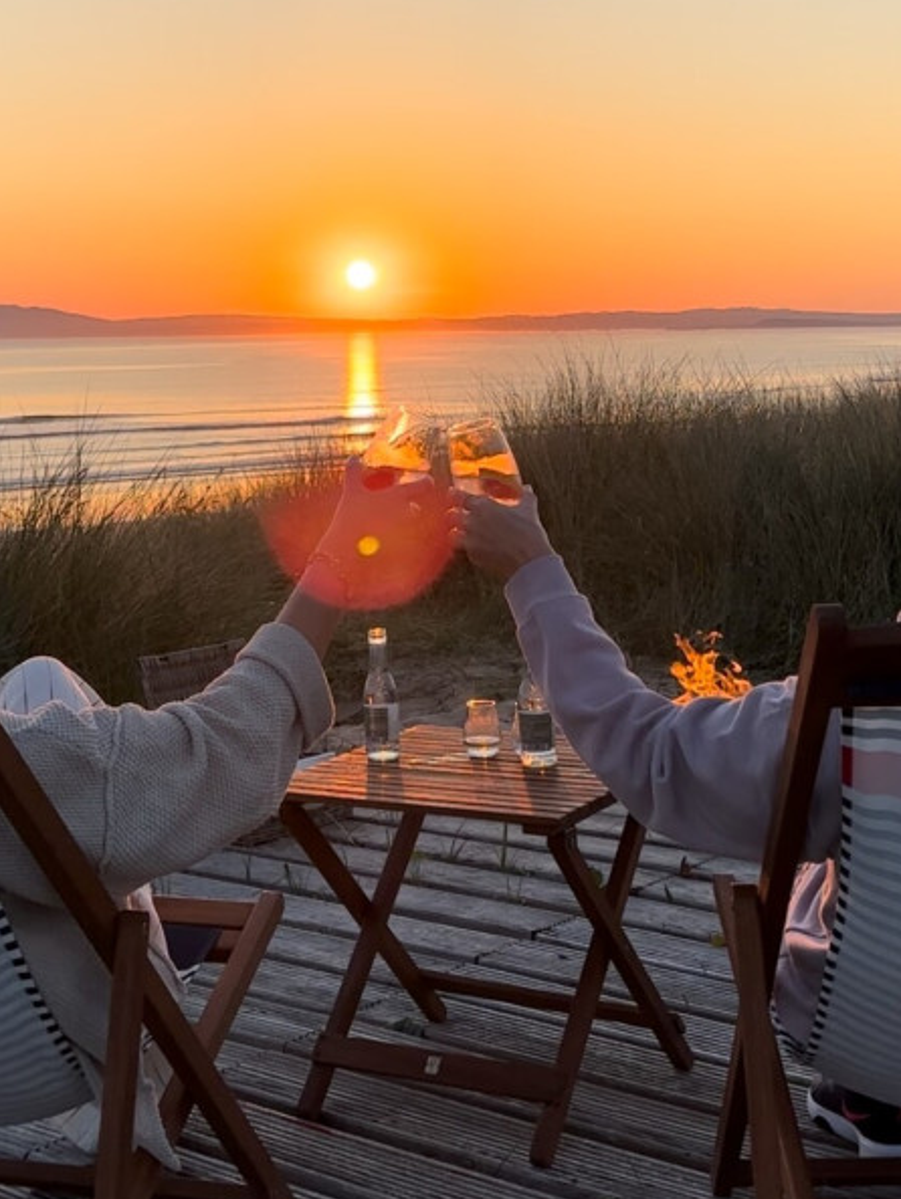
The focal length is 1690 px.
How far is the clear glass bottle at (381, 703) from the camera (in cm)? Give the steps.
Edges: (377, 627), (384, 763)
Real span ≈ 29.3 cm
Span in the image = √((384 − 377)² + (763 − 627)²) = 136 px
Depth = focal length × real span ÷ span in the image = 1690 × 29.3 ÷ 136 = 364.1 cm
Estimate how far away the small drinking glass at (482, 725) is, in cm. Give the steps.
Edges: (482, 698), (482, 759)
Real span ≈ 12.9 cm
Span in the image = 759 − 698 = 61 px
Depth = focal length × real span ÷ span in the image = 1690 × 12.9 ÷ 61 = 357.4 cm
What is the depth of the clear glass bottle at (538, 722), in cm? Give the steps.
Edges: (528, 675), (535, 770)
Real span ≈ 19.3 cm
Span in the image = √((535 − 528)² + (770 − 675)²) = 95 px
Depth = focal length × real span ÷ span in the image = 1690 × 19.3 ÷ 95 = 343.3 cm
